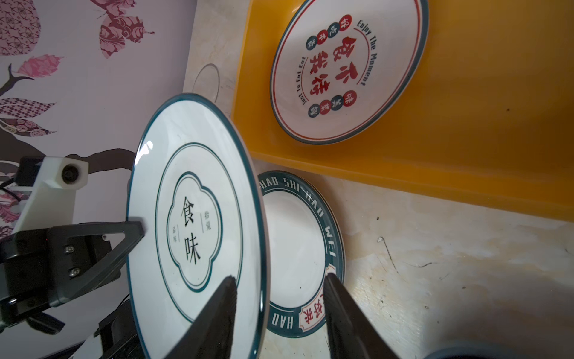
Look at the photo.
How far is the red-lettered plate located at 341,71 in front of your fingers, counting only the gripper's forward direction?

around 21.0 cm

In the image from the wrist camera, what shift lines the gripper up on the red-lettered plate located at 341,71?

8.0 cm right, 7.8 cm up

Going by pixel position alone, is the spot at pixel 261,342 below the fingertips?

yes

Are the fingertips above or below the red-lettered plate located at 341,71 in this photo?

below

